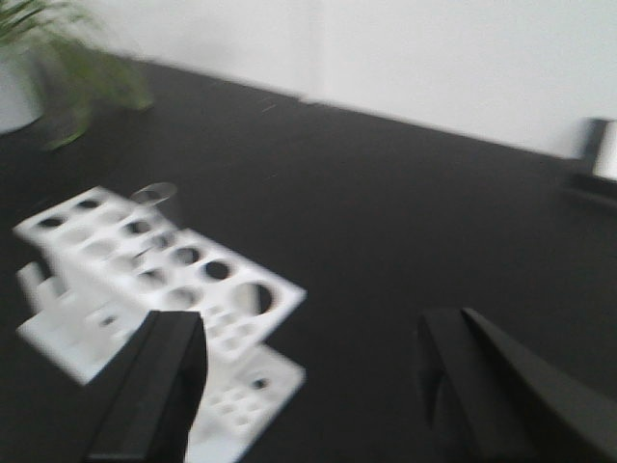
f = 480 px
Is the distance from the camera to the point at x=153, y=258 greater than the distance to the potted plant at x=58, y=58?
No
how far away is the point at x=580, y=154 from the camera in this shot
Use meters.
About 0.614m.
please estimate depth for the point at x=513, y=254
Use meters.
It's about 0.510m away.
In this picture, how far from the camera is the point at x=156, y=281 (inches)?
Around 13.0in.
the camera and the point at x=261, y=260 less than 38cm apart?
No
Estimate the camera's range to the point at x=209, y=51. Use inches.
37.1in from the camera.
